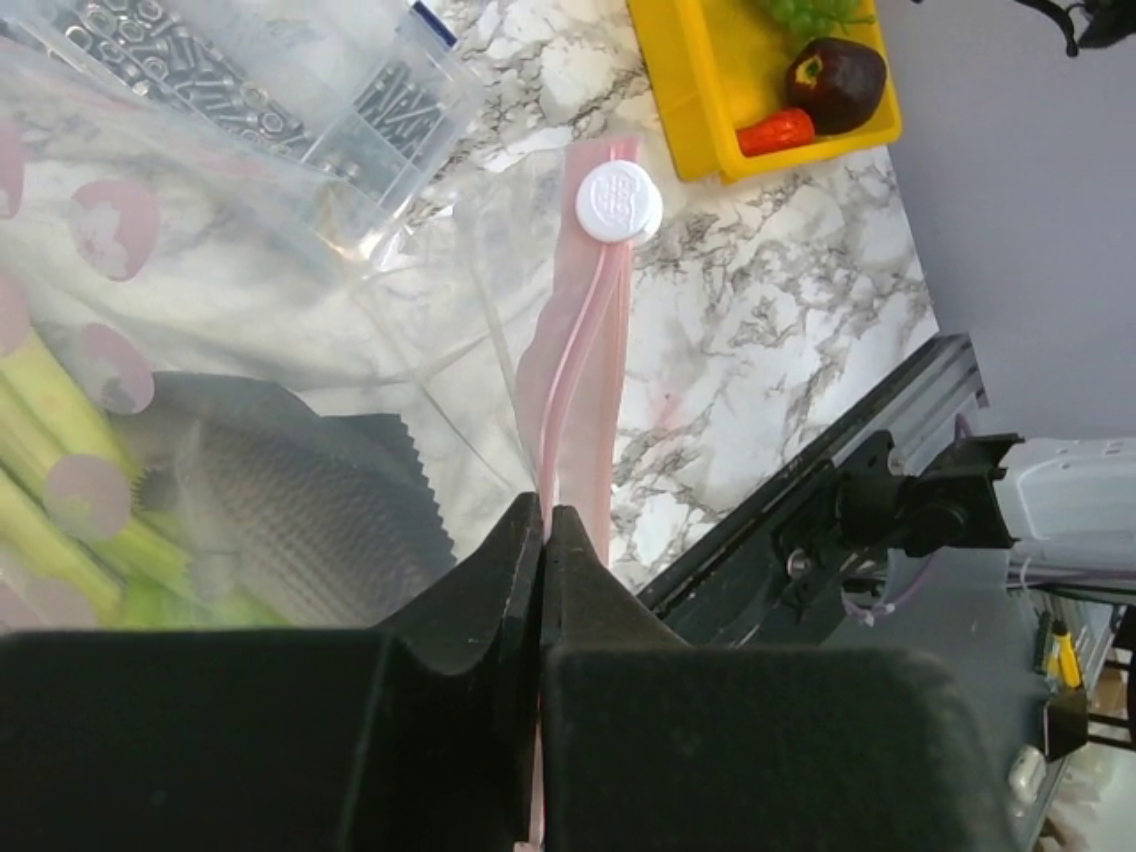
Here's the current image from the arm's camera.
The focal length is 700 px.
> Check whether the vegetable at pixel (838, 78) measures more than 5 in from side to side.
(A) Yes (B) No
(B)
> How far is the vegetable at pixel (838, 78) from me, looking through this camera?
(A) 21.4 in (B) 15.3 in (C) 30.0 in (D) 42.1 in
(A)
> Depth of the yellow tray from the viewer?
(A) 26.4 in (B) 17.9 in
(B)
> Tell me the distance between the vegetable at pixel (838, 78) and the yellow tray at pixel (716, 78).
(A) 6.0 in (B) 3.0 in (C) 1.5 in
(A)
